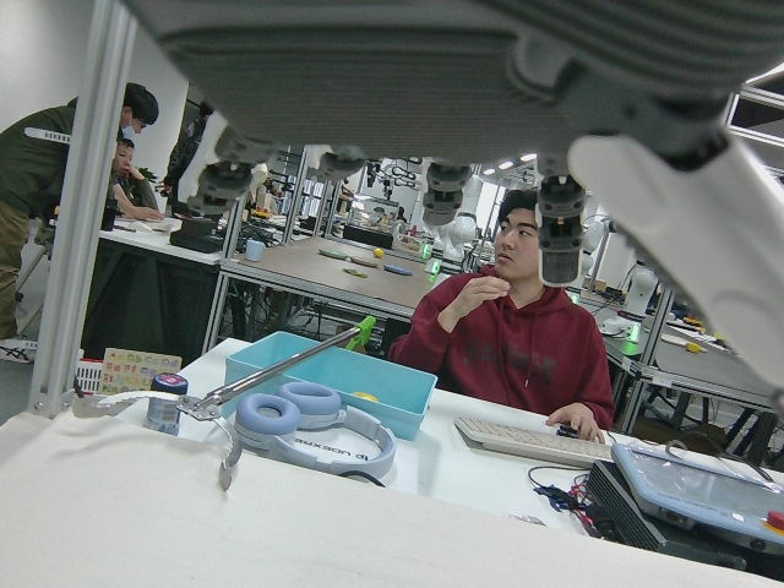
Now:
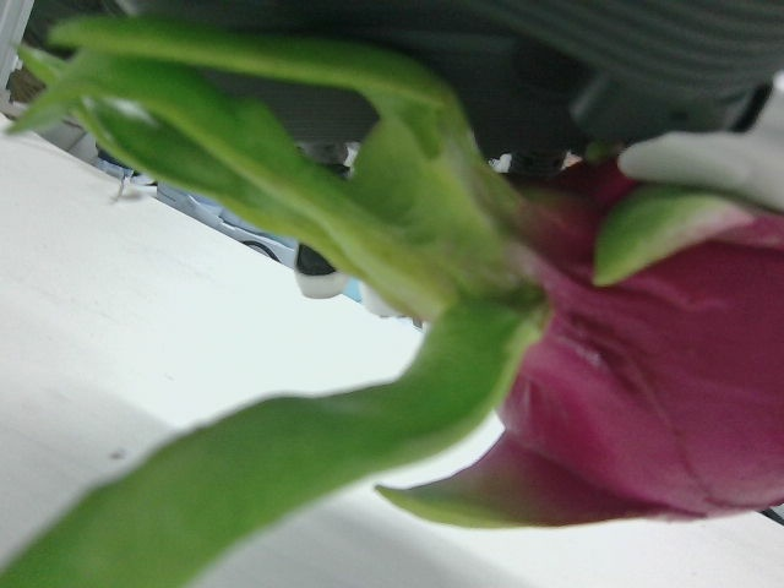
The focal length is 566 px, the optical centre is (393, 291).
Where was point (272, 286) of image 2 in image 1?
[409, 542]
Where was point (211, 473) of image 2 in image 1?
out of view
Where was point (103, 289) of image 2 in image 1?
out of view
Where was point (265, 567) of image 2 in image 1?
out of view
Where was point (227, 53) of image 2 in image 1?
out of view
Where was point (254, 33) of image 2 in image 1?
out of view
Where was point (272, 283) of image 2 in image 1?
[406, 537]
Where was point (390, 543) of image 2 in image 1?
out of view
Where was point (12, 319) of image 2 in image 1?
out of view
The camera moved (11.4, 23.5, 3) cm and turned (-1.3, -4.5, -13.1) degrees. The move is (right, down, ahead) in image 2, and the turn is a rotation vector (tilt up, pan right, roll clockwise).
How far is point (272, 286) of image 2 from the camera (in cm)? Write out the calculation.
Match in image 1: (409, 542)
Lens distortion: small
Without the rotation = (409, 542) rotated by (1.3, 4.5, 13.1) degrees = (397, 529)
Shift in y = 529 − 286 = 243 px
Pixels from centre = 529 − 291 = 238 px
Depth = (focal length × move down − pixels from centre × move ahead) / shift = (566 × 23.5 − 238 × 3) / 243 = (13301 − 714) / 243 = 12587 / 243 = 51.8 cm
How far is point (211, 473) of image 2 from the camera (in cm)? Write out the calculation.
Match in image 1: out of view, so can't triangulate
Depth ≈ 7.5 cm
